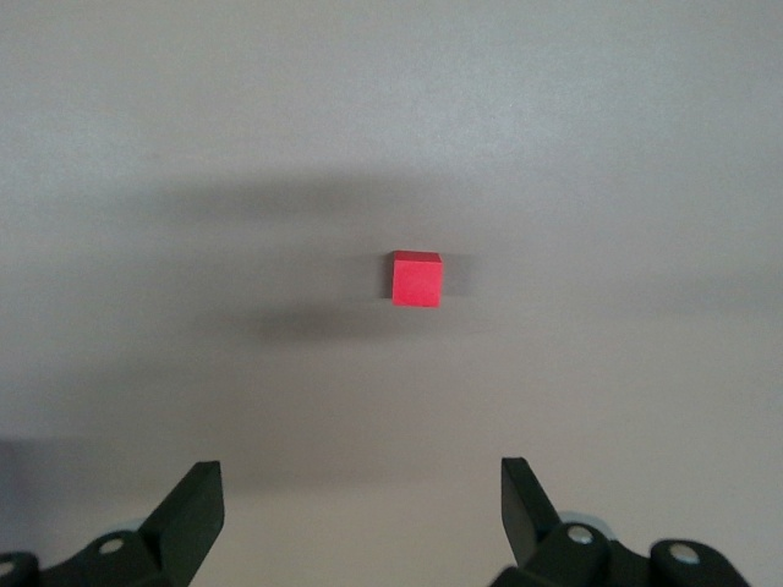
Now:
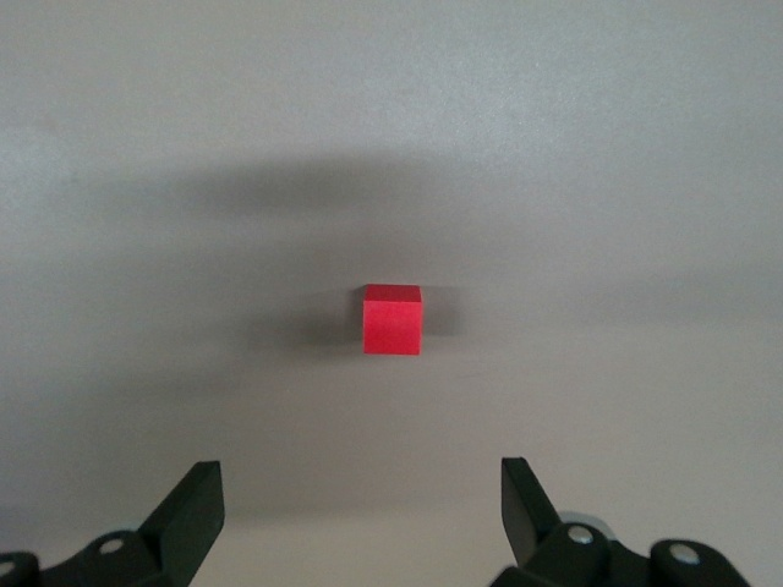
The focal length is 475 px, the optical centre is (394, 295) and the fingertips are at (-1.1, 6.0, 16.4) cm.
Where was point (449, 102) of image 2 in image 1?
[468, 100]
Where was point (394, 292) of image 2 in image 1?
[418, 257]
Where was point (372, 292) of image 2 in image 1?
[400, 256]
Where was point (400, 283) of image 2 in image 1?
[422, 251]
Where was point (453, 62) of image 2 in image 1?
[472, 69]
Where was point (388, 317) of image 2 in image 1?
[414, 274]
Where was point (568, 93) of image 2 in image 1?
[566, 97]
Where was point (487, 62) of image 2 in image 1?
[500, 70]
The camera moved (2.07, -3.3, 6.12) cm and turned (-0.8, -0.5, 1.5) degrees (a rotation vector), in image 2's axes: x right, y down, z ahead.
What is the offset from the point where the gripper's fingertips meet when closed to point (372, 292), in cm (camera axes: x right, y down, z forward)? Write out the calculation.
In image 1: (400, 256)
Lens distortion: small
Without the rotation = (400, 256) rotated by (0.8, 0.5, -1.5) degrees = (403, 249)
Parallax in y = 249 - 292 = -43 px
Pixels from centre = 249 - 295 = -46 px
Depth = (focal length * move down - pixels from centre * move ahead) / parallax = (475 * (-3.3) - (-46) * 6.12) / (-43) = (-1567.5 - (-281.52)) / (-43) = -1285.98 / (-43) = 29.9 cm
Right of the camera = (x - centre x) * depth / focal length = (372 - 394) * 29.9 / 475 = -1.4 cm
Down from the camera = (y - centre y) * depth / focal length = (292 - 295) * 29.9 / 475 = -0.2 cm
From the fingertips = (right, down, depth) - fingertips = (-1.4, -0.2, 29.9) - (-1.1, 6.0, 16.4) = (-0.3, -6.2, 13.5) cm
Would closing now pinch that exact spot? no
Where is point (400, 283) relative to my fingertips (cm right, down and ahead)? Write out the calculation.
In image 1: (422, 251)
Lens distortion: small
Without the rotation = (422, 251) rotated by (0.8, 0.5, -1.5) degrees = (425, 244)
Parallax in y = 244 - 283 = -39 px
Pixels from centre = 244 - 295 = -51 px
Depth = (focal length * move down - pixels from centre * move ahead) / parallax = (475 * (-3.3) - (-51) * 6.12) / (-39) = (-1567.5 - (-312.12)) / (-39) = -1255.38 / (-39) = 32.2 cm
Right of the camera = (x - centre x) * depth / focal length = (400 - 394) * 32.2 / 475 = 0.4 cm
Down from the camera = (y - centre y) * depth / focal length = (283 - 295) * 32.2 / 475 = -0.8 cm
From the fingertips = (right, down, depth) - fingertips = (0.4, -0.8, 32.2) - (-1.1, 6.0, 16.4) = (1.5, -6.8, 15.8) cm
Would closing now pinch that exact spot? no
